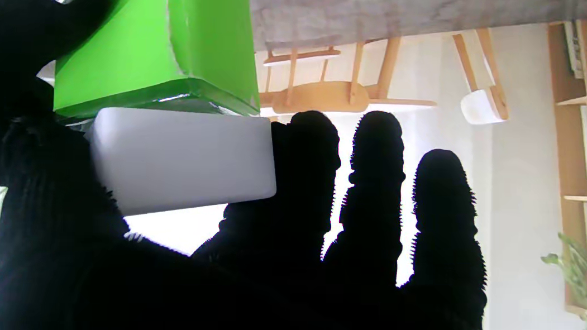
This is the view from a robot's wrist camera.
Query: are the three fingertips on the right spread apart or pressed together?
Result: spread apart
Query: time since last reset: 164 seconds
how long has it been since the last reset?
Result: it's been 164 seconds since the last reset.
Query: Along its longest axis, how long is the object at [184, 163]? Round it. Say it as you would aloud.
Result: five centimetres
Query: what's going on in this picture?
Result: a dark hand is next to a bright green box and a smooth white block, with wooden chairs and shelves turned sideways in the background.
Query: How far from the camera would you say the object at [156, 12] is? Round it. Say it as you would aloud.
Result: ten centimetres
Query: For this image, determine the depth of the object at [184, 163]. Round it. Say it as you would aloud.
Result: eight centimetres
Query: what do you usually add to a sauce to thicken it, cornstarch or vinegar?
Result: cornstarch
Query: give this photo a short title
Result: black hand by a green box
